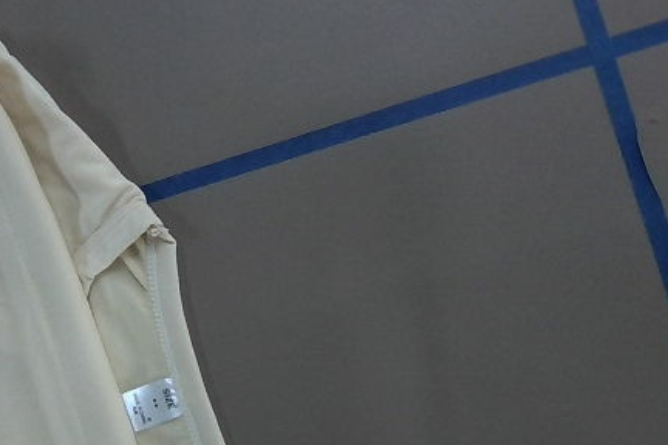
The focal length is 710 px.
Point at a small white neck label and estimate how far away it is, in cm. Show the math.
Position in the image: (153, 404)
Edges: (129, 413), (177, 394)
Size in the image = sqrt((177 - 129)**2 + (413 - 394)**2) = 52 px
Real size ~ 2.7 cm
Depth = focal length * real size / size in the image = 710 * 2.7 / 52 = 36.9 cm
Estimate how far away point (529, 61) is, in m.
0.339
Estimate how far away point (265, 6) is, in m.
0.363
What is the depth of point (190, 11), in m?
0.370
